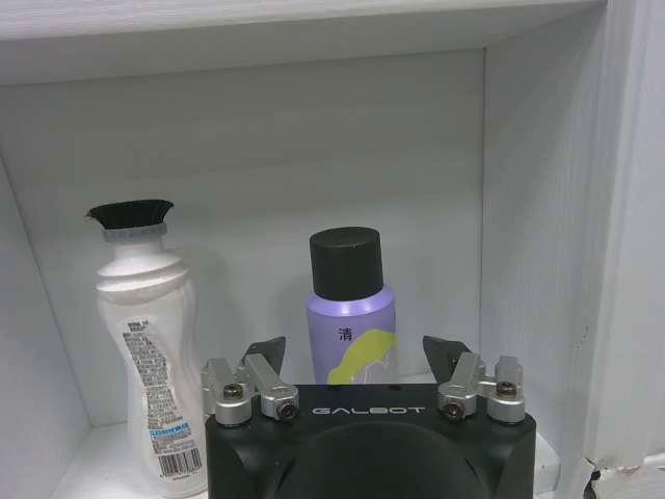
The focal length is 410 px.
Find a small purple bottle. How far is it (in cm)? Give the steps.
Pixel: (349, 306)
Opposite edges: (306, 307), (393, 304)
Span in the image = √((393 − 306)² + (307 − 304)²) = 87 px
True span ≈ 4.1 cm
Distance from the camera = focal length × true span ÷ span in the image = 410 × 4.1 ÷ 87 = 19.3 cm
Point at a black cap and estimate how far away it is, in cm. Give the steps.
Pixel: (347, 270)
Opposite edges: (312, 266), (381, 260)
Span in the image = √((381 − 312)² + (266 − 260)²) = 69 px
True span ≈ 3.2 cm
Distance from the camera = focal length × true span ÷ span in the image = 410 × 3.2 ÷ 69 = 19.0 cm
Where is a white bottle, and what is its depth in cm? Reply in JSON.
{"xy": [147, 301], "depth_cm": 17.6}
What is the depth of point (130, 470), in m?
0.226
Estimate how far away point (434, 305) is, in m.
0.273
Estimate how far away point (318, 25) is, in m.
0.146
